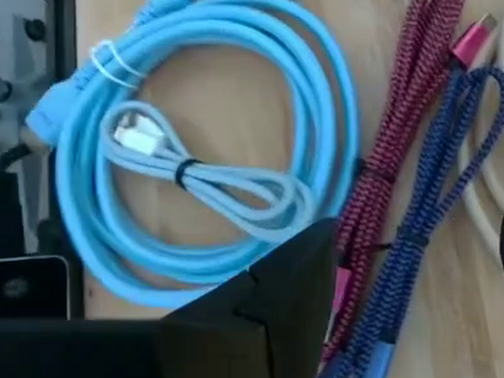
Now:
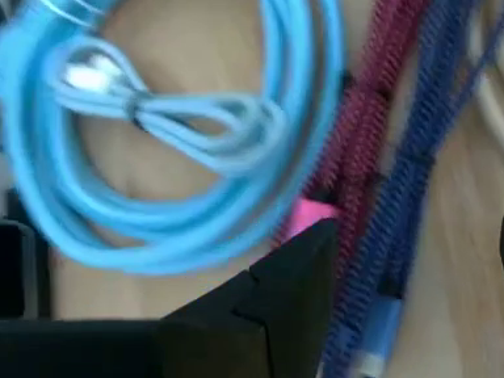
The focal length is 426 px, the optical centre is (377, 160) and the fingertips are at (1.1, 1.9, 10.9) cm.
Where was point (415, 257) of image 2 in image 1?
[407, 312]
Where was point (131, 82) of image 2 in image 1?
[174, 146]
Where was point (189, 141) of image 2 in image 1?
[230, 208]
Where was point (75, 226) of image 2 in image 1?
[116, 265]
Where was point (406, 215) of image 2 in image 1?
[402, 281]
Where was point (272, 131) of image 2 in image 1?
[303, 209]
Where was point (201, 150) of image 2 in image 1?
[241, 217]
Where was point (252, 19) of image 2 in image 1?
[279, 100]
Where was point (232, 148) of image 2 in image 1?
[270, 220]
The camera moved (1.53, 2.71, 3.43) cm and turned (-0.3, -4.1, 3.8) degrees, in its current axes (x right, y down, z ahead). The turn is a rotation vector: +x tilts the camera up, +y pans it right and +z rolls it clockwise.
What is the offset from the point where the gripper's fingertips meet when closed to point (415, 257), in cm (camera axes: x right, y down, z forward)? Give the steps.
In image 1: (407, 312)
Lens distortion: small
Corrected for the turn = (407, 312) rotated by (0.3, 4.1, -3.8) degrees = (448, 307)
Parallax in y = 307 - 257 = 50 px
Pixels from centre = 307 - 160 = 147 px
Depth = (focal length * move down - pixels from centre * move ahead) / parallax = (426 * 2.71 - 147 * 3.43) / 50 = (1154.46 - 504.21) / 50 = 650.25 / 50 = 13.0 cm
Right of the camera = (x - centre x) * depth / focal length = (415 - 377) * 13.0 / 426 = 1.2 cm
Down from the camera = (y - centre y) * depth / focal length = (257 - 160) * 13.0 / 426 = 3.0 cm
From the fingertips = (right, down, depth) - fingertips = (1.2, 3.0, 13.0) - (1.1, 1.9, 10.9) = (0.1, 1.1, 2.1) cm
If I closed now, would that point be between the fingertips? maybe
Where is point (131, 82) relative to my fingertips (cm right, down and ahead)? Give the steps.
In image 1: (174, 146)
Lens distortion: small
Corrected for the turn = (174, 146) rotated by (0.3, 4.1, -3.8) degrees = (210, 156)
Parallax in x = 210 - 131 = 79 px
Pixels from centre = 210 - 377 = -167 px
Depth = (focal length * move right - pixels from centre * move ahead) / parallax = (426 * 1.53 - (-167) * 3.43) / 79 = (651.78 - (-572.81)) / 79 = 1224.59 / 79 = 15.5 cm
Right of the camera = (x - centre x) * depth / focal length = (131 - 377) * 15.5 / 426 = -9.0 cm
Down from the camera = (y - centre y) * depth / focal length = (82 - 160) * 15.5 / 426 = -2.8 cm
From the fingertips = (right, down, depth) - fingertips = (-9.0, -2.8, 15.5) - (1.1, 1.9, 10.9) = (-10.1, -4.7, 4.6) cm
If I closed now, would that point be between the fingertips? no
